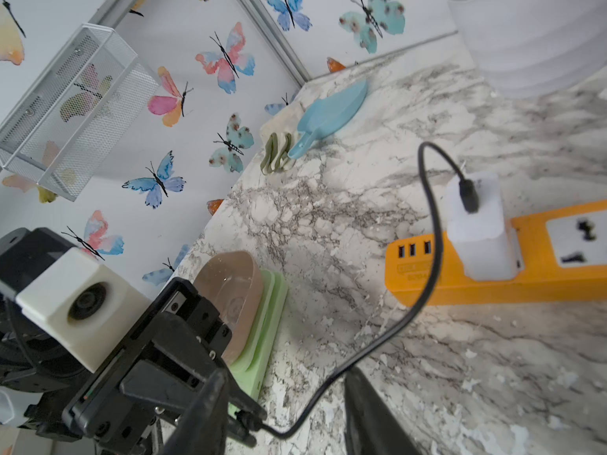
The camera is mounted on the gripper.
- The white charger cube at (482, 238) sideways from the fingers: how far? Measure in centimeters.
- 11.7 cm to the right
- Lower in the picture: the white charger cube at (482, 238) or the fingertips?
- the fingertips
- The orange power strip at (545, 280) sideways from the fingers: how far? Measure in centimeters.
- 16.5 cm to the right
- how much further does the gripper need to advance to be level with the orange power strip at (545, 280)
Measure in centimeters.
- roughly 7.4 cm
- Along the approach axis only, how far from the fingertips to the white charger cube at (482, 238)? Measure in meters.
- roughly 0.075 m
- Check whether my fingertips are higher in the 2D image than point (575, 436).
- yes
